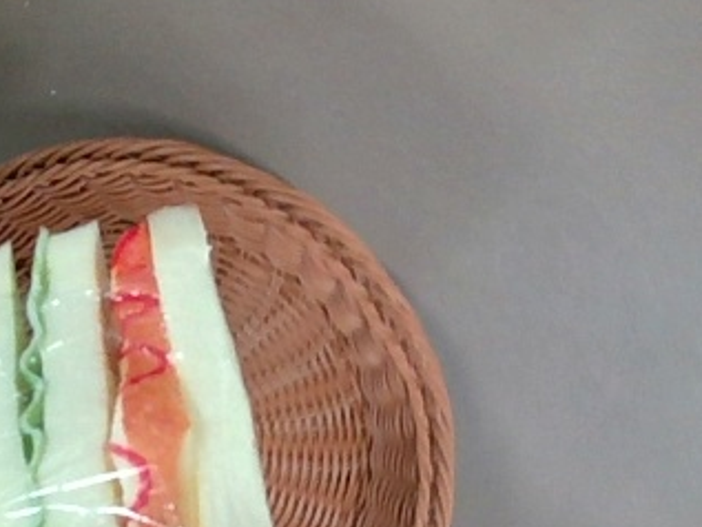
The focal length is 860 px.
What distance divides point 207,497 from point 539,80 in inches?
13.20

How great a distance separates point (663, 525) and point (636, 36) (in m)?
0.23

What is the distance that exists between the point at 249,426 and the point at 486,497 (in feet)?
1.07

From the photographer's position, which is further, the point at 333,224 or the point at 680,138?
the point at 680,138

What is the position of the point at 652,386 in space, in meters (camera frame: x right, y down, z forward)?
(0.140, 0.059, 0.419)

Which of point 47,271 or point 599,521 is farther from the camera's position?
point 599,521

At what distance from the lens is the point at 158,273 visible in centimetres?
13.0

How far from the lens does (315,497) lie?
40.9cm

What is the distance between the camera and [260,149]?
1.356 feet

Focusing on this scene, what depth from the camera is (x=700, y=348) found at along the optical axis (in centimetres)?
41.8

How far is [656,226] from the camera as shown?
41.4 centimetres

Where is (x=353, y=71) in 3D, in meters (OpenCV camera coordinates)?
(-0.001, -0.086, 0.411)

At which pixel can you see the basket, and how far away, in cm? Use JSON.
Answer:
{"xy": [357, 432], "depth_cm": 40.8}

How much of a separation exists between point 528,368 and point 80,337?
12.84 inches

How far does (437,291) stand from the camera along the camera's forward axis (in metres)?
0.42

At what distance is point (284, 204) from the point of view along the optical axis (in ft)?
1.21

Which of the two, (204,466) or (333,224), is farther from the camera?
(333,224)

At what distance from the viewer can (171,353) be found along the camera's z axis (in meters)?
0.12

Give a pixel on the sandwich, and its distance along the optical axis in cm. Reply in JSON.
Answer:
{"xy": [111, 523], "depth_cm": 10.2}
